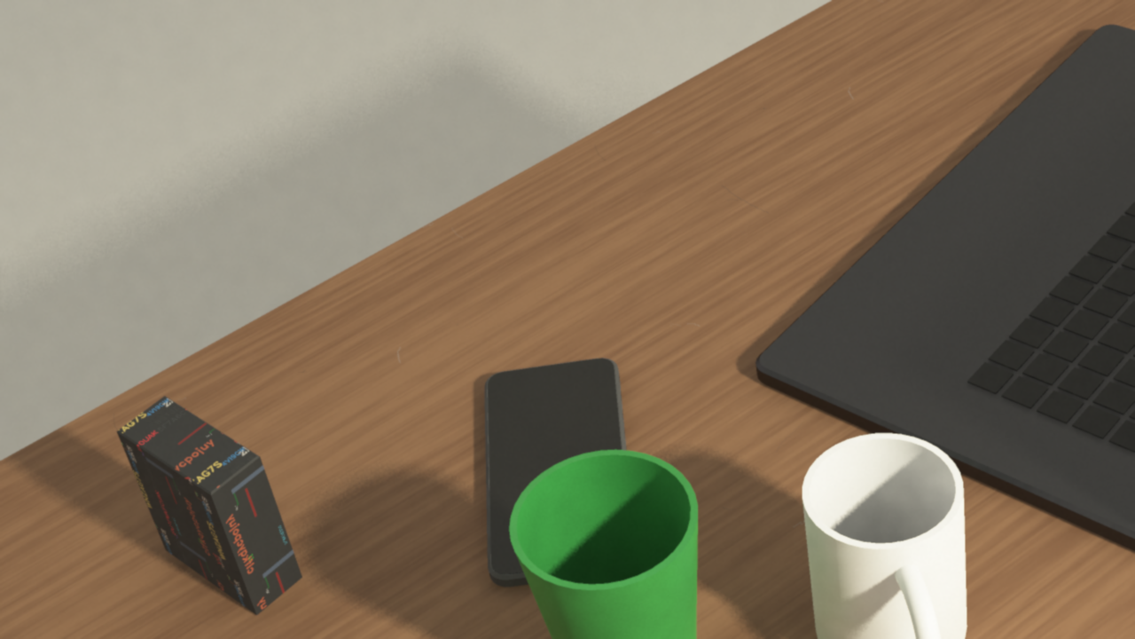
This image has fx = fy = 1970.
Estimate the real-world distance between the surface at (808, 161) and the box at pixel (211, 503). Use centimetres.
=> 42.4 centimeters.
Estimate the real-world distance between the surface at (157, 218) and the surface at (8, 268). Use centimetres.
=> 17.7 centimeters.
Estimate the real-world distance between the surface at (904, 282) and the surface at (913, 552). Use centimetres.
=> 25.6 centimeters.
